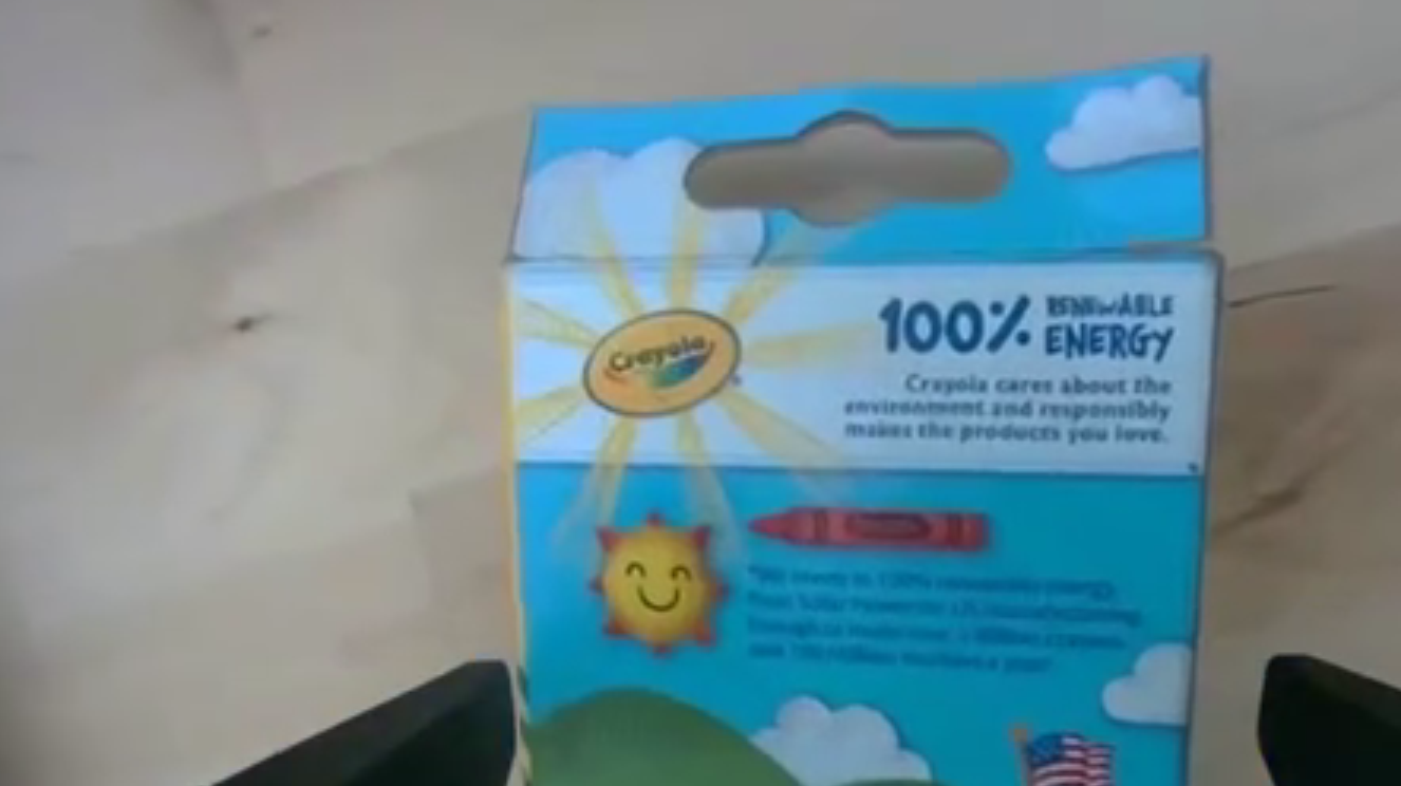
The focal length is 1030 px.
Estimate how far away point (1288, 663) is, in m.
0.10
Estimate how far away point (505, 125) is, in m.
0.14
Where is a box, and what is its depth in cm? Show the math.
Position in the image: (863, 578)
Edge pixels: (518, 573), (1199, 573)
Span in pixels = 1199 - 518 = 681 px
True span ≈ 6.4 cm
Depth = focal length * true span / span in pixels = 1030 * 6.4 / 681 = 9.7 cm
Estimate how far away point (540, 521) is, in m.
0.10
